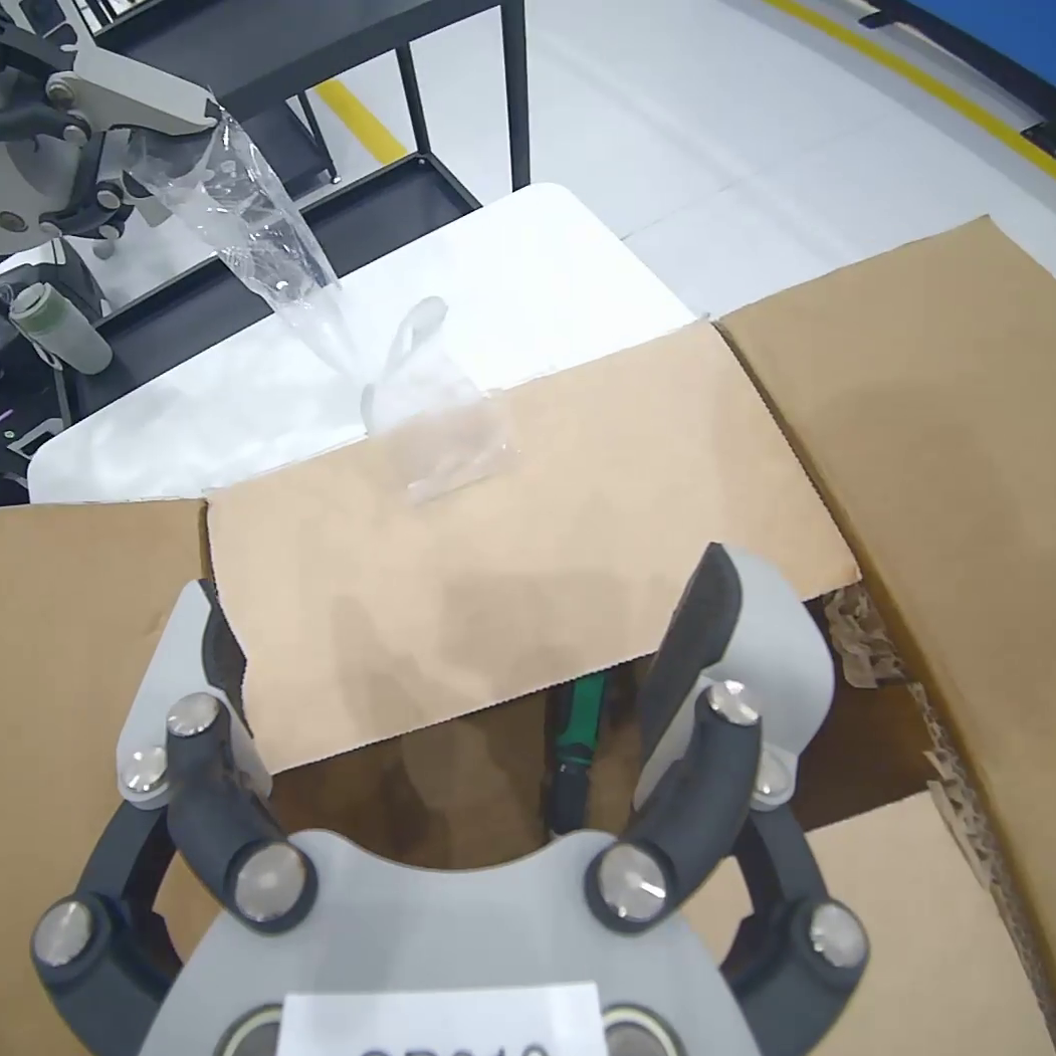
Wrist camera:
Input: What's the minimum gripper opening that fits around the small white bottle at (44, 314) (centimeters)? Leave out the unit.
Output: 8.0
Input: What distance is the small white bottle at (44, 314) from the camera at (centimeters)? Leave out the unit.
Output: 67.9
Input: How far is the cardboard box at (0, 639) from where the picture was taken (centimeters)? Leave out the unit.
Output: 16.8
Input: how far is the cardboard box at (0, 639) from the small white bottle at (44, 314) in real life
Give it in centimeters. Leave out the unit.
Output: 77.4
